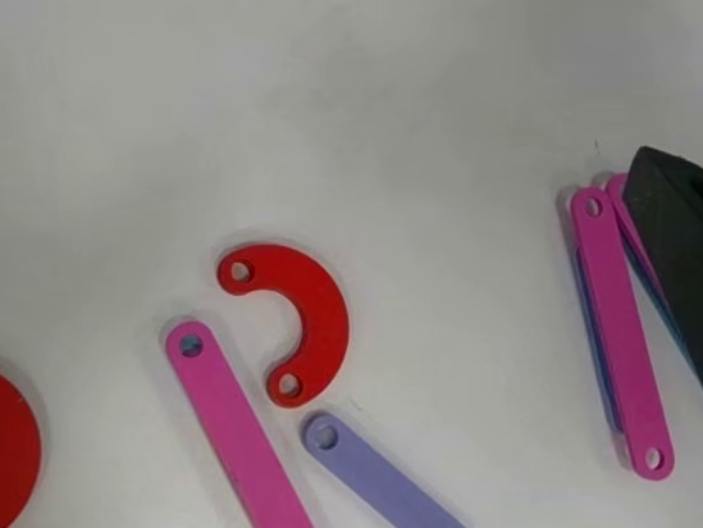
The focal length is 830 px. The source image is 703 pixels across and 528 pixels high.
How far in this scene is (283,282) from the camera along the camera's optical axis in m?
0.348

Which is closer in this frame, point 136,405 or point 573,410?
point 136,405

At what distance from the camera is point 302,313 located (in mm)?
350

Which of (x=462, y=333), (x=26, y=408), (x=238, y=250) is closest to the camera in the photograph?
(x=26, y=408)

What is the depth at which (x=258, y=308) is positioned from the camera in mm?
346

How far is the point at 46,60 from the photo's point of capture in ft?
1.096

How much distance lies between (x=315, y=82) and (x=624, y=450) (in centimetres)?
21.3

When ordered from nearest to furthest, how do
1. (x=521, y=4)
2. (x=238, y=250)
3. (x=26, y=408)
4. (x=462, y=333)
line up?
1. (x=26, y=408)
2. (x=238, y=250)
3. (x=462, y=333)
4. (x=521, y=4)

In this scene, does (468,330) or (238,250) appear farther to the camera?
(468,330)

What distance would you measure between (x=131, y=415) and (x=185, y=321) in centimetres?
4.3

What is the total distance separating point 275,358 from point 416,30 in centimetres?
16.7

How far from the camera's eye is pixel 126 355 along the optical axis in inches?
12.87

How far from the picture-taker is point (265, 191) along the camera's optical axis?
0.355 m

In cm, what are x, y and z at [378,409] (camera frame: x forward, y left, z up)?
(35.7, -1.0, -6.1)

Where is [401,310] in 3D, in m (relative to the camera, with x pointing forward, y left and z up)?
(0.366, -0.020, -0.020)

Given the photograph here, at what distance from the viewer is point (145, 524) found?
32.1cm

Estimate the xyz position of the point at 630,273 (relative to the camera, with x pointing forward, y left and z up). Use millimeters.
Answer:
(400, -127, -4)

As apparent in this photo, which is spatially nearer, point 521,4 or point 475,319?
point 475,319

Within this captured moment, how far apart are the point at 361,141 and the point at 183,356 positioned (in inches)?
4.91

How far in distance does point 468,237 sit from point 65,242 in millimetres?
176

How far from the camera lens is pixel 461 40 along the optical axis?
0.395 m

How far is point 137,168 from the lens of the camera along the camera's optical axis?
13.35 inches

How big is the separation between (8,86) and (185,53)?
0.077 m
